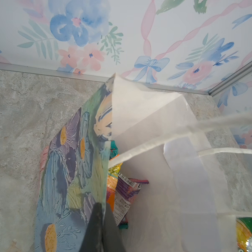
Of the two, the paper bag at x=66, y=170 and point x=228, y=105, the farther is point x=228, y=105.
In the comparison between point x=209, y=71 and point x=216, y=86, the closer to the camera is point x=209, y=71.
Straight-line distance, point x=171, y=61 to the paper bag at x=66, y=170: 0.57 m.
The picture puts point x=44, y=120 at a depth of 0.33 m.
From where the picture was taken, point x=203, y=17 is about 0.47 m away.
